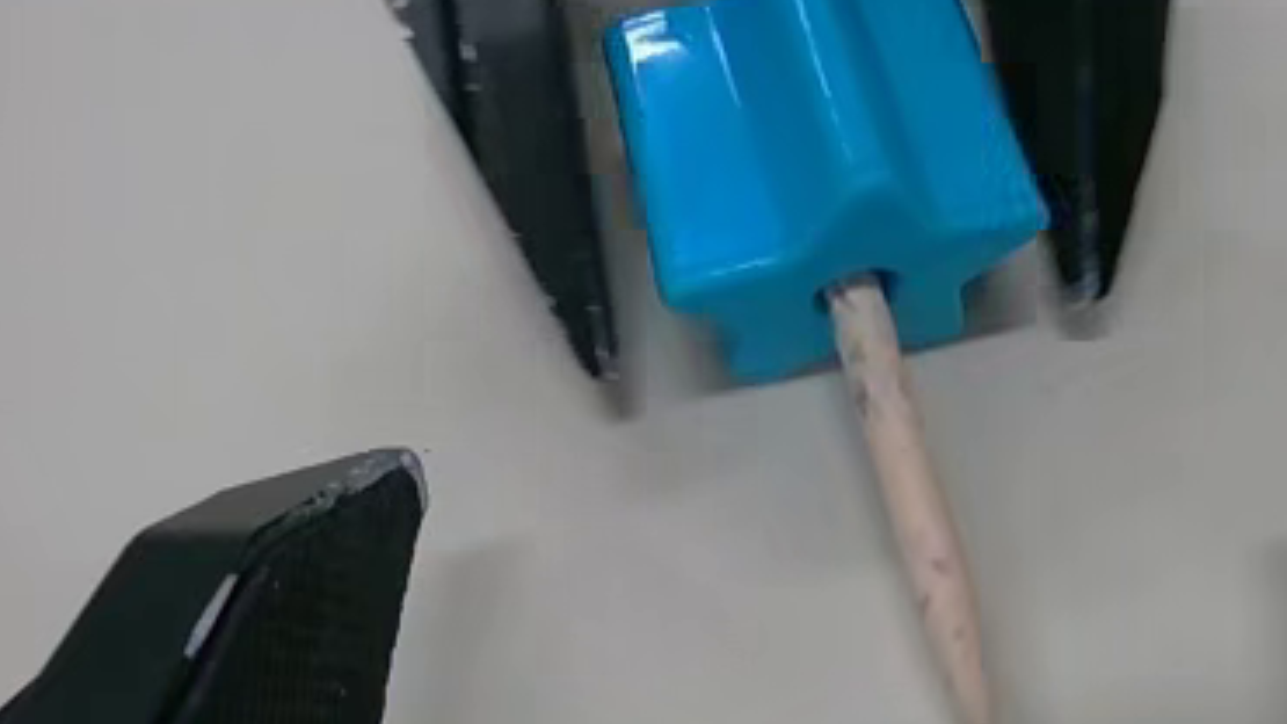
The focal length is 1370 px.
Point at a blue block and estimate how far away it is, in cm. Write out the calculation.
Location: (826, 147)
Edge pixels: (640, 205), (991, 70)
Apparent span = sqrt((991 - 640)**2 + (205 - 70)**2) = 376 px
Real span ~ 3.3 cm
Distance = focal length * real span / apparent span = 1370 * 3.3 / 376 = 12.0 cm
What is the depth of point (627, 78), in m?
0.122
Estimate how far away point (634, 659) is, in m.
0.118
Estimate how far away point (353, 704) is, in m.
0.086
